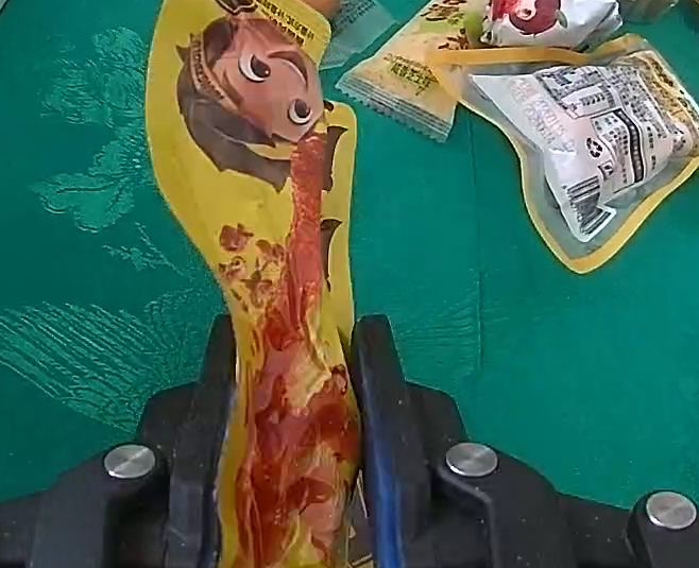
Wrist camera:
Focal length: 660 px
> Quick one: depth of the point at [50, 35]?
approx. 0.202 metres
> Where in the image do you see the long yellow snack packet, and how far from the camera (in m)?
[257, 118], 0.103 metres
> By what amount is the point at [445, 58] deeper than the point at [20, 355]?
approx. 0.078 metres
